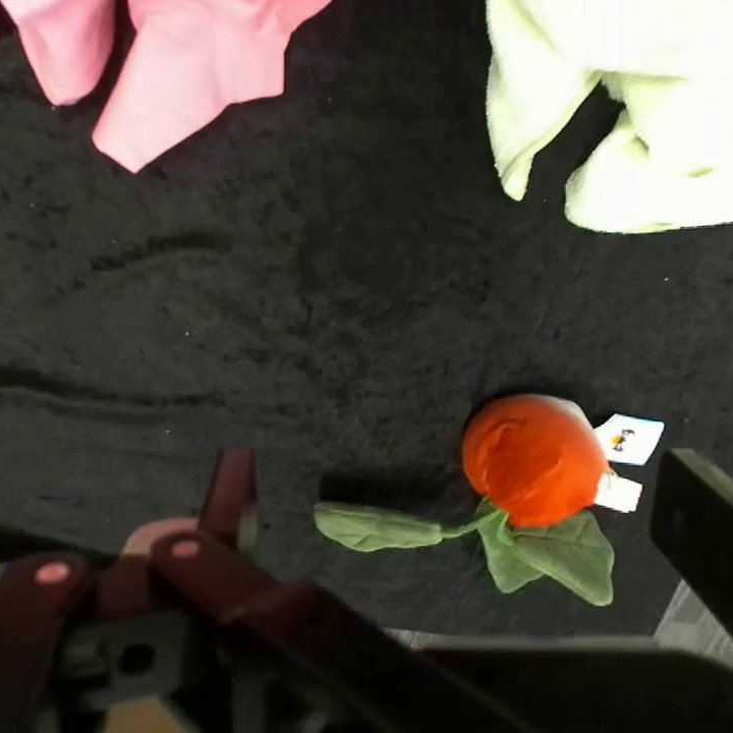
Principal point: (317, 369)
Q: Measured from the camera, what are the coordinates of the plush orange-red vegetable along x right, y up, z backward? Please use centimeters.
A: (13.1, -5.1, -45.0)
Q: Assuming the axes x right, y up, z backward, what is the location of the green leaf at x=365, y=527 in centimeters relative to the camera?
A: (3.3, -10.3, -48.8)
